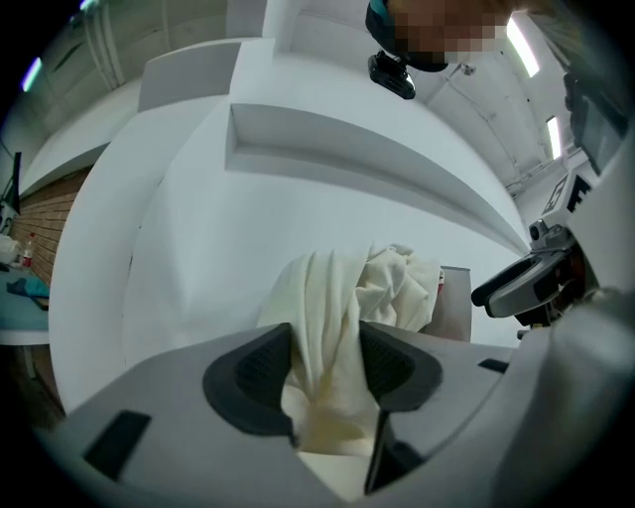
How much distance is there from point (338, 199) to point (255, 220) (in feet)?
0.902

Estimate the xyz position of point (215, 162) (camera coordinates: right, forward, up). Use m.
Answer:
(-0.296, 0.337, 0.258)

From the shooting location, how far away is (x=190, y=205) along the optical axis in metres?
0.266

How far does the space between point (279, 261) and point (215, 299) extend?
184 mm

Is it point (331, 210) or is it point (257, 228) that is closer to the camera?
point (257, 228)

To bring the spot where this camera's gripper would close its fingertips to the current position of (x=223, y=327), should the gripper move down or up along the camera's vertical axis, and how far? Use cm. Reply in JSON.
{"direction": "down", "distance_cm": 12.5}

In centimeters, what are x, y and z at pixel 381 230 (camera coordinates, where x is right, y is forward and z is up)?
(21.5, 49.9, 7.7)

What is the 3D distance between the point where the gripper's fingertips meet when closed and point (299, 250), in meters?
0.304

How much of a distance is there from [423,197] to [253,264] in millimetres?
796

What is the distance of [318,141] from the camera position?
465mm

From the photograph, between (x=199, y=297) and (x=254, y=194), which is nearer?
(x=199, y=297)

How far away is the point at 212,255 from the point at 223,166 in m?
0.291

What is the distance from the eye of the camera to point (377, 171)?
1.904 ft

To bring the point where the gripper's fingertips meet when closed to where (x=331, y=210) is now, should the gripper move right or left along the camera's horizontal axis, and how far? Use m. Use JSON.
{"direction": "right", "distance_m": 0.030}

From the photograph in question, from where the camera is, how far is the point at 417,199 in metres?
0.614

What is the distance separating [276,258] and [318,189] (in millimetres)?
272

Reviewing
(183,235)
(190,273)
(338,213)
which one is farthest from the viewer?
(338,213)

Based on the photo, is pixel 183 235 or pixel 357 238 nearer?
pixel 183 235

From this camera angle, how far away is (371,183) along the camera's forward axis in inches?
21.83

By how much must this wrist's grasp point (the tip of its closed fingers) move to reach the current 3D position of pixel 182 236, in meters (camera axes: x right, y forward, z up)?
(-0.302, 0.142, 0.088)

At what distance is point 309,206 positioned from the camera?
448 millimetres

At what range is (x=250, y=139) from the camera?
0.438 metres

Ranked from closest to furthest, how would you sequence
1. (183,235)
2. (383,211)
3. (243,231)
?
(183,235) < (243,231) < (383,211)

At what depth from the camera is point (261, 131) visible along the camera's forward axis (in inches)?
16.26

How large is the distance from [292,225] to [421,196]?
25.54 inches

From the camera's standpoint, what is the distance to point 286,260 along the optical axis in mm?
384

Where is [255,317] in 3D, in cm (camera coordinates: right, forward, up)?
(-15.4, 32.5, -15.4)
